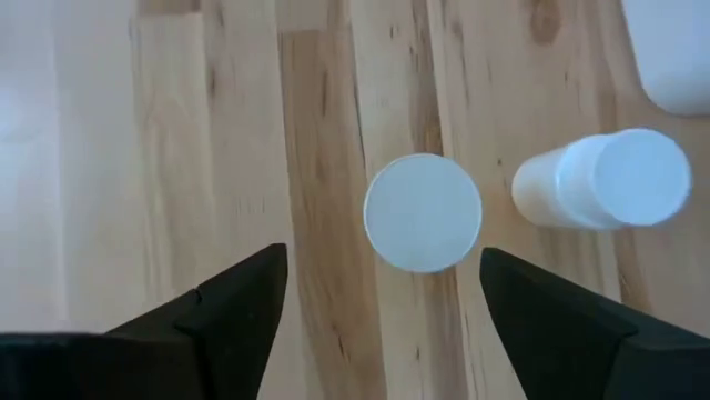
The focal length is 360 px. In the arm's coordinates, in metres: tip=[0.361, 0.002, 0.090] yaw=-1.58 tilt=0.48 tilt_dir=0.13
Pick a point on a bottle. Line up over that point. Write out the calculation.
Bottle: pixel (422, 211)
Spot straight below the gripper: (389, 262)
Gap right in the image ~ 0.012 m
Gap up in the image ~ 0.019 m
Image right, in the arm's axes = (cos(yaw), sin(yaw)) = (cos(-1.58), sin(-1.58)) = (-0.009, -1.000)
Image up, in the arm's axes = (-sin(yaw), cos(yaw)) = (1.000, -0.009)
Move = gap right * image right + gap up * image up = 0.012 * (-0.009, -1.000) + 0.019 * (1.000, -0.009) = (0.019, -0.012) m
Goal = tip + move = (0.361, 0.002) + (0.019, -0.012) = (0.380, -0.010) m
Distance to move = sqrt(0.019**2 + (-0.012)**2) = 0.022 m
Lined up already (within 0.02 m)? 0.022 >= 0.02, so no
